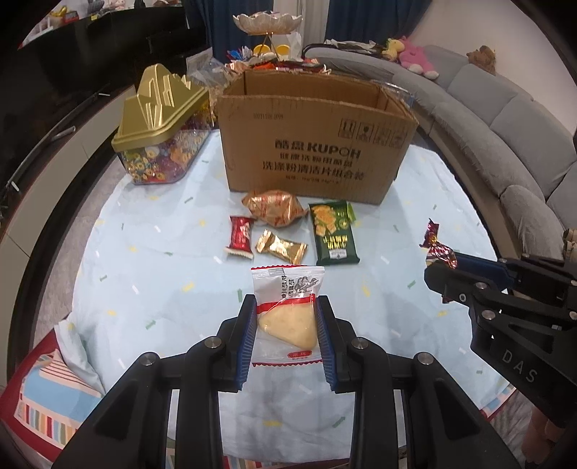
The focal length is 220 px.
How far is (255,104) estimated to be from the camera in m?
0.201

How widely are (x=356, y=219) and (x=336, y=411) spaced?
0.248 meters

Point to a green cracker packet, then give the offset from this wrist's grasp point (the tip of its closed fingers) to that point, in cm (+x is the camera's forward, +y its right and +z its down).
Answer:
[333,232], offset (13.7, 5.8, -5.0)

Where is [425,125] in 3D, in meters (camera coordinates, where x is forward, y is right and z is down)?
(1.092, 0.921, -0.787)

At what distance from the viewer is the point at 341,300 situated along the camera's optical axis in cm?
23.8

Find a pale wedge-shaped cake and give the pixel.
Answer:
[287,310]

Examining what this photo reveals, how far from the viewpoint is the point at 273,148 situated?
25.1 cm

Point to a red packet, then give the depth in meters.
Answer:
(240, 236), 0.259 meters

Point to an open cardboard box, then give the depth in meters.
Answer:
(313, 141), 0.238 meters

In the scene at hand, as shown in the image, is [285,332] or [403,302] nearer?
[285,332]

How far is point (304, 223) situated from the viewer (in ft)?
0.969

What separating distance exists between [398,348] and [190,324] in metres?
0.231

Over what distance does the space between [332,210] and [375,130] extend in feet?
0.385

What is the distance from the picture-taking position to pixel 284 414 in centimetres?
16.9

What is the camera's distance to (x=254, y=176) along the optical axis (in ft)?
0.957

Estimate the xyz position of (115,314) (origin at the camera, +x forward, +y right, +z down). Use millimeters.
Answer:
(207, -213, 87)

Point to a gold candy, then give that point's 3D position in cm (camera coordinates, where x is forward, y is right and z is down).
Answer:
(281, 248), at (26.4, -0.5, 0.4)

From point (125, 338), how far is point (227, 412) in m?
0.145

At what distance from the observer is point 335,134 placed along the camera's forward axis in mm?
226

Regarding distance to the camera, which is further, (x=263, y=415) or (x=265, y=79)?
(x=265, y=79)

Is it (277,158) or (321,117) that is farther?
(277,158)

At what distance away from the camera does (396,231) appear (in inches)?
11.67

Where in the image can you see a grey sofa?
[505, 119]
